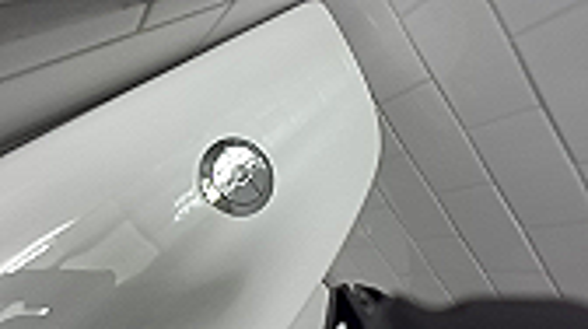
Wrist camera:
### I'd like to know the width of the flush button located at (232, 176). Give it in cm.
Just about 5.4 centimeters.

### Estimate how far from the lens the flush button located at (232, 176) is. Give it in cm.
Looks like 22.6 centimeters.

